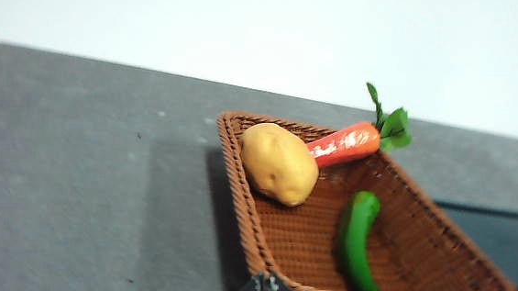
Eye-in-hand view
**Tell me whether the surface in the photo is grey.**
Yes, the surface is grey.

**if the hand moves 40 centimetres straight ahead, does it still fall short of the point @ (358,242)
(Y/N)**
N

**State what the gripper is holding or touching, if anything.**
The gripper can't be clearly seen holding anything; only a small dark shape shows at the bottom edge of the view.

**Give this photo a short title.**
Vegetables in a brown wicker basket

